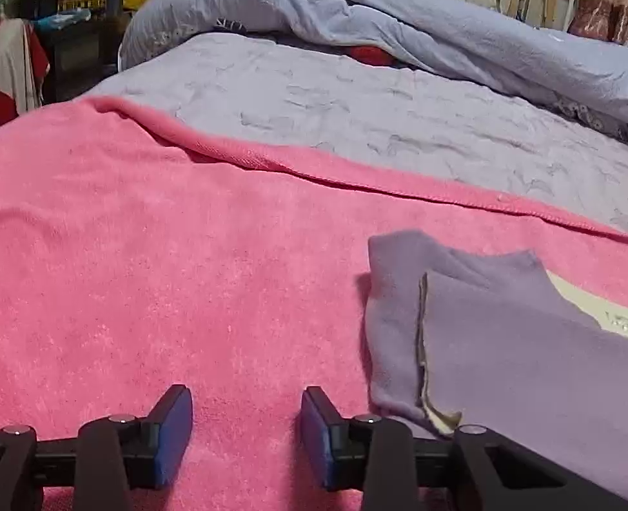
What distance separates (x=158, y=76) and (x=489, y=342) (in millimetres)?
476

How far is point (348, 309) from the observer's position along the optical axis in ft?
0.721

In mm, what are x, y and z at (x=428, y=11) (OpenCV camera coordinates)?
(222, -448, 798)

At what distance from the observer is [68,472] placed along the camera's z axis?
0.082 meters

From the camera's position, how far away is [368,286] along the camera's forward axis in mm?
239

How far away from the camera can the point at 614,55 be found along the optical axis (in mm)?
856

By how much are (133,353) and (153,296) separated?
0.037 metres

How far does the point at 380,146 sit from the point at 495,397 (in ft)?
1.034

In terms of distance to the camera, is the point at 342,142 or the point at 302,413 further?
the point at 342,142

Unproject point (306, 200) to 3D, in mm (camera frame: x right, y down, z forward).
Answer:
(-4, -34, 301)

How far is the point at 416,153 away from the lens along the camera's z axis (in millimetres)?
439

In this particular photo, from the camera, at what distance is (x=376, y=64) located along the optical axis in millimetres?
799

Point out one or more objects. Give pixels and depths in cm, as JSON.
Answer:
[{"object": "pink towel", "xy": [54, 285], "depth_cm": 18.6}, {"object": "bed", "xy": [376, 122], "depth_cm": 49.1}, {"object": "purple shirt", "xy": [538, 375], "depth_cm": 16.8}]

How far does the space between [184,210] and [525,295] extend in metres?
0.191

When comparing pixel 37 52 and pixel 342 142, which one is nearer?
pixel 342 142

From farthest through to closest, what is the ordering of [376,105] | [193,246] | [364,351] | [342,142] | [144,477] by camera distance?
[376,105] > [342,142] > [193,246] > [364,351] > [144,477]

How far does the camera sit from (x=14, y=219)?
0.212 meters

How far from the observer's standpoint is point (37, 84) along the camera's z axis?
4.319 ft
